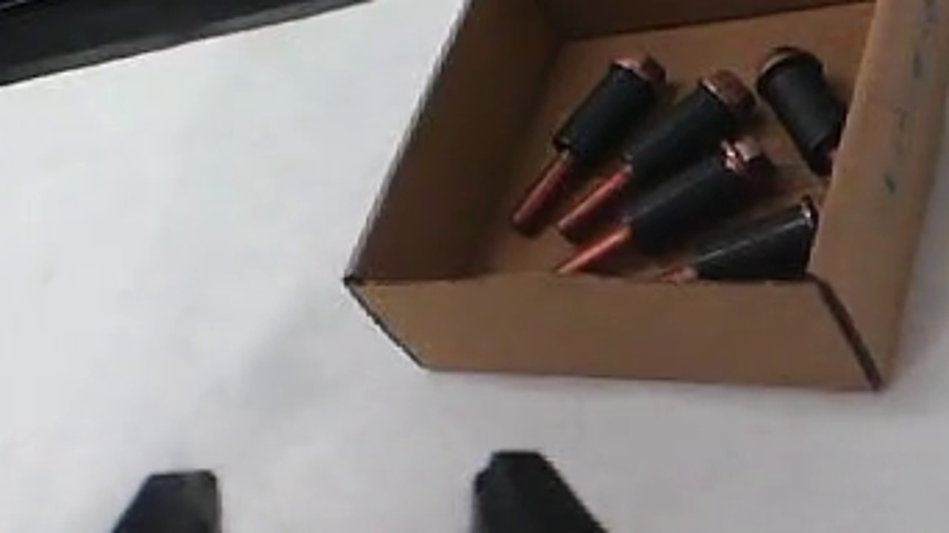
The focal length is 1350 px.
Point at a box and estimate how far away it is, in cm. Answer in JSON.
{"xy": [836, 334], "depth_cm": 33.3}
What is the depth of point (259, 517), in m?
0.450
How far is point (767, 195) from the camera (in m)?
0.418
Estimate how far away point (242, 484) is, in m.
0.464
